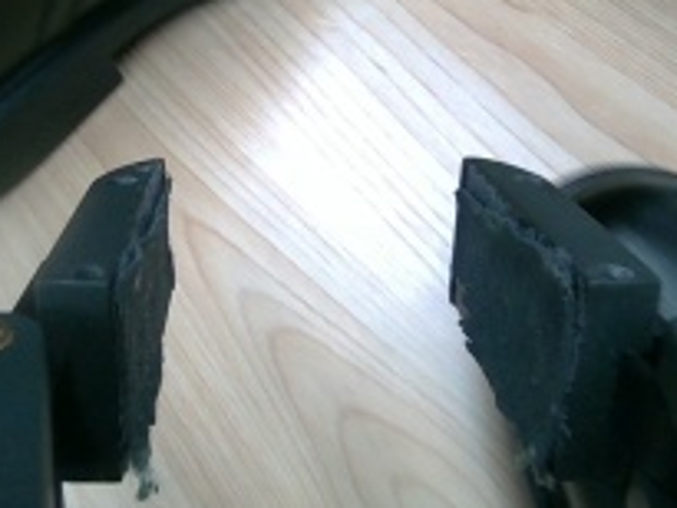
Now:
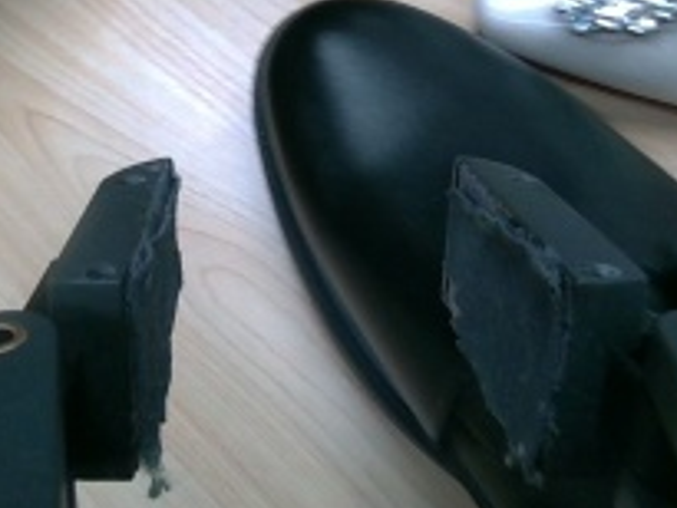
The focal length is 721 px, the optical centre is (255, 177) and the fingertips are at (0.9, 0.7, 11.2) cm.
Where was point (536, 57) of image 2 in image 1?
out of view
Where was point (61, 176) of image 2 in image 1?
[222, 313]
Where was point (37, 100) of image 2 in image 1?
[198, 205]
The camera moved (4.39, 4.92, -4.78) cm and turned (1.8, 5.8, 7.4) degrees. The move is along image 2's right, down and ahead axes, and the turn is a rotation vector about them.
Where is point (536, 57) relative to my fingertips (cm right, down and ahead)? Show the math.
In image 1: out of view, so can't triangulate
Depth by eye ≈ 22.0 cm
Right of the camera = (x - centre x) × depth / focal length = (536 - 255) × 22.0 / 721 = 8.6 cm
Down from the camera = (y - centre y) × depth / focal length = (57 - 177) × 22.0 / 721 = -3.7 cm
Offset = (right, down, depth) - fingertips = (8.6, -3.7, 22.0) - (0.9, 0.7, 11.2) = (7.7, -4.4, 10.8) cm
Between the fingers? no
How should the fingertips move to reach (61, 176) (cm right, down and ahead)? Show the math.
In image 1: (222, 313)
Lens distortion: small
With the camera's turn undone = (222, 313) rotated by (-1.8, -5.8, -7.4) degrees = (168, 346)
Parallax in y = 346 - 176 = 170 px
Pixels from centre = 346 - 177 = 169 px
Depth = (focal length × move down - pixels from centre × move ahead) / parallax = (721 × 4.92 - 169 × (-4.78)) / 170 = (3547.32 - (-807.82)) / 170 = 4355.14 / 170 = 25.6 cm
Right of the camera = (x - centre x) × depth / focal length = (61 - 255) × 25.6 / 721 = -6.9 cm
Down from the camera = (y - centre y) × depth / focal length = (176 - 177) × 25.6 / 721 = 0.0 cm
Offset = (right, down, depth) - fingertips = (-6.9, 0.0, 25.6) - (0.9, 0.7, 11.2) = (-7.8, -0.7, 14.4) cm
Between the fingers? no
